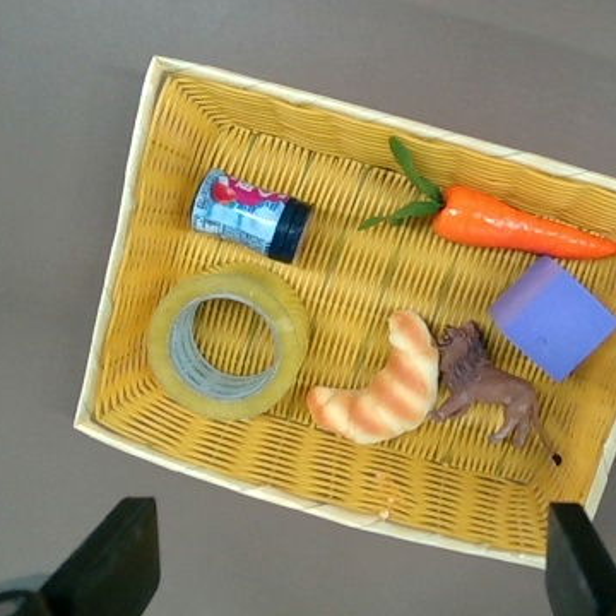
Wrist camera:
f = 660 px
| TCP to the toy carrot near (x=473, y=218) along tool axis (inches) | 12.7 |
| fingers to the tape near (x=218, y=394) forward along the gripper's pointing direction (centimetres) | 32.4 |
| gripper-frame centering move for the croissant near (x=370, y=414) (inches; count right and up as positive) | (-0.4, -3.3) |
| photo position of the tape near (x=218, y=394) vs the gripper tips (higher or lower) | higher |
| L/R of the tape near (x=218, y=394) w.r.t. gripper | left |
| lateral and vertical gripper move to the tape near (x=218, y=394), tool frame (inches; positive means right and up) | (-4.9, -2.6) |
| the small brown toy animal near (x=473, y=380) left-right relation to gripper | right |
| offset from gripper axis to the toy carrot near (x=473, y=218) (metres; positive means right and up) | (+0.064, +0.065) |
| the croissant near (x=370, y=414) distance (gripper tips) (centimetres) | 34.4 |
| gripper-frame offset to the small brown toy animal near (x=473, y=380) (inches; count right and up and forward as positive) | (+2.6, -2.3, +13.1) |
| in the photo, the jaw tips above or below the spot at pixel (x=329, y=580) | above |
